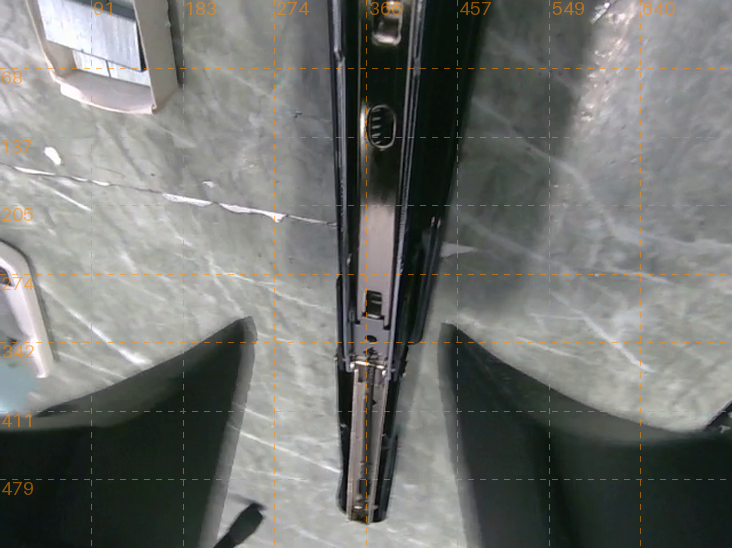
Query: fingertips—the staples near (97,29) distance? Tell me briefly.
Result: From the end effector fingertips to the staples near (97,29) it is 4.3 in.
